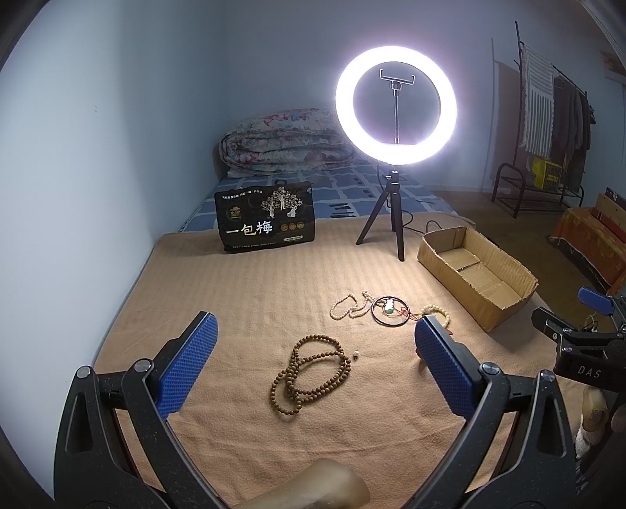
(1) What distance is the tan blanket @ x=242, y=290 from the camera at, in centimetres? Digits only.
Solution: 46.4
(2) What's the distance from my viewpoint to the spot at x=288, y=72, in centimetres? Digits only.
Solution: 129.6
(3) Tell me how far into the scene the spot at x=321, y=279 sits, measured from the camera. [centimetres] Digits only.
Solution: 48.9
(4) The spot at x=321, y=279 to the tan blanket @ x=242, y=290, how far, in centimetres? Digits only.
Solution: 16.0
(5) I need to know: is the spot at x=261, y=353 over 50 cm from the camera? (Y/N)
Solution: N
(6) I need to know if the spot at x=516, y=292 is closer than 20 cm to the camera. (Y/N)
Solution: N
